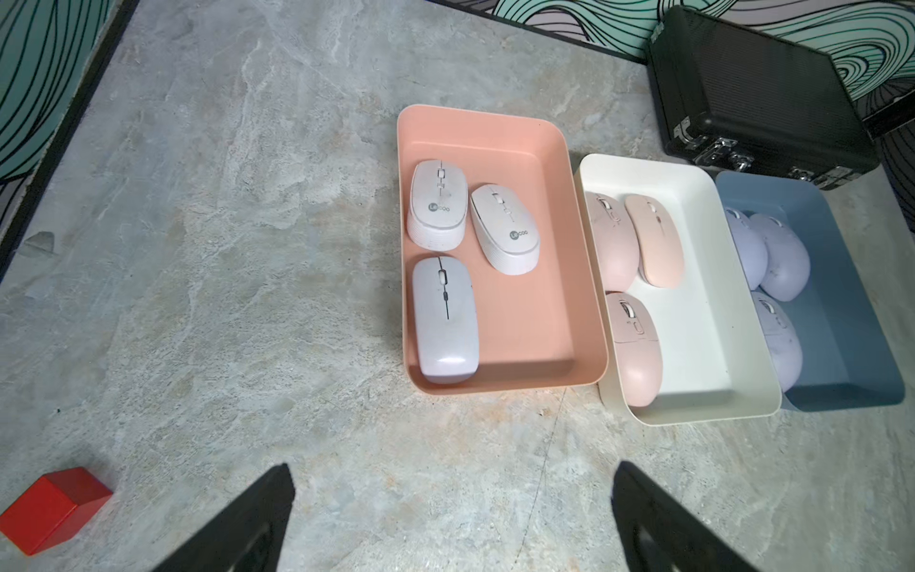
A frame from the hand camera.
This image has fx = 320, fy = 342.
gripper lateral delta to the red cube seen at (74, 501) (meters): left: 0.23
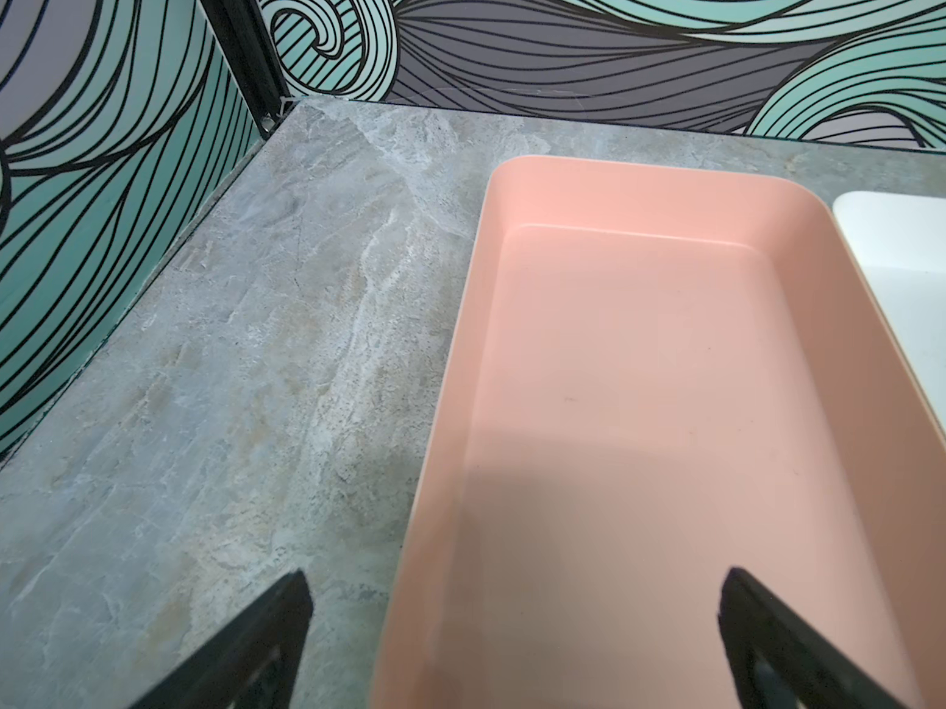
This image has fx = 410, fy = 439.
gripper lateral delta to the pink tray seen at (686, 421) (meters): right: 0.08
